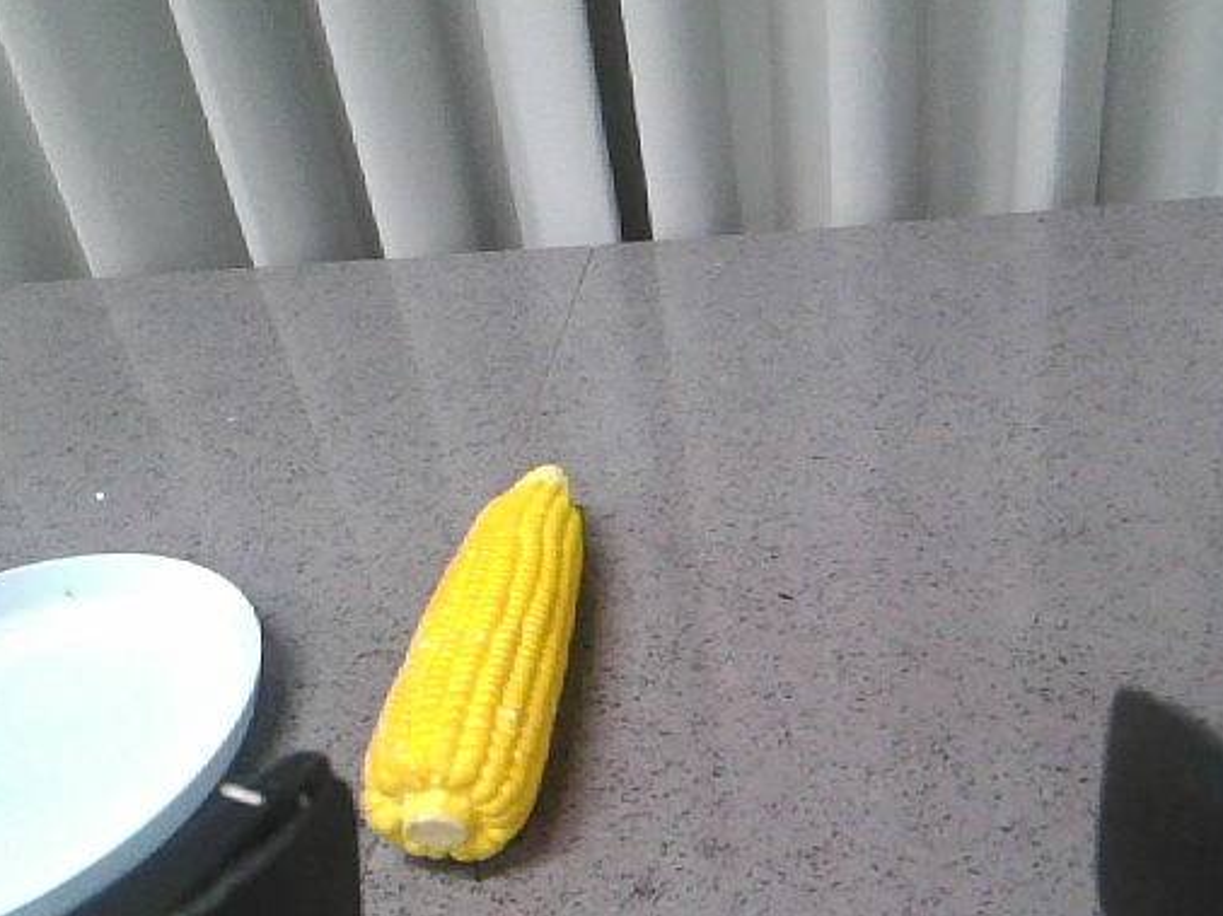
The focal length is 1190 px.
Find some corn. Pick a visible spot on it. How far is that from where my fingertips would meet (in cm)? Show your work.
Where the fingertips would meet: pixel (743, 830), depth ~ 11.7 cm
Corn: pixel (460, 743), depth ~ 33.1 cm
Forward = object depth - fingertip depth = 33.1 - 11.7 = 21.4 cm
Right of the fingertips ~ -7.3 cm
Down from the fingertips ~ 3.4 cm
Straight-line distance = sqrt(forward**2 + right**2 + down**2) = sqrt(21.4**2 + (-7.3)**2 + 3.4**2) = 22.9 cm
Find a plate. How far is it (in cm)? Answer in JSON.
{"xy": [100, 670], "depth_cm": 43.7}
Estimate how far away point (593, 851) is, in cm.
35.0
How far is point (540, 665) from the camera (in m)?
0.369
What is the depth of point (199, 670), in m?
0.425
